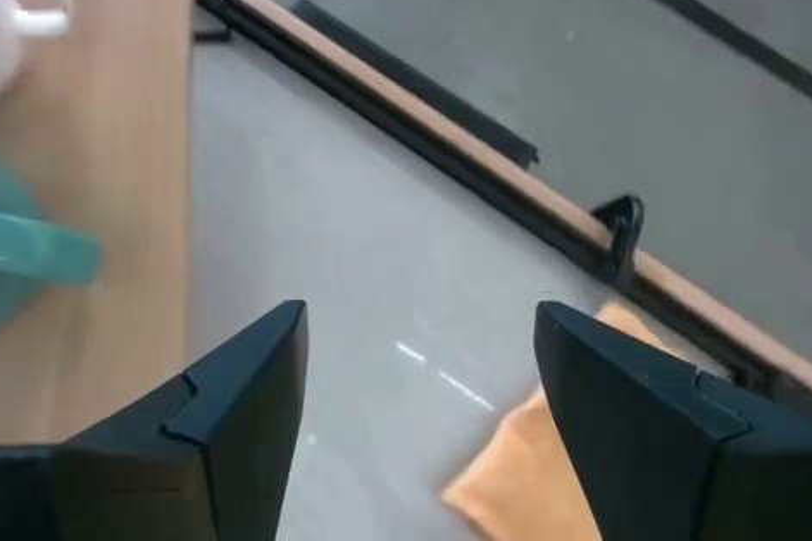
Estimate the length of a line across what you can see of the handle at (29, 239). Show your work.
Real span ~ 2.1 cm
Edges: (22, 274), (33, 220)
Span in pixels = sqrt((33 - 22)**2 + (274 - 220)**2) = 55 px
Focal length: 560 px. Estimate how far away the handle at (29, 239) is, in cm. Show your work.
Distance from the camera = focal length * real span / span in pixels = 560 * 2.1 / 55 = 21.4 cm
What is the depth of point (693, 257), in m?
1.445
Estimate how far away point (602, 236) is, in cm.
46.8
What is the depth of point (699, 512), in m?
0.063
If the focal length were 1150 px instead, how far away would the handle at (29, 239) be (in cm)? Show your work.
Distance from the camera = focal length * real span / span in pixels = 1150 * 2.1 / 55 = 43.9 cm
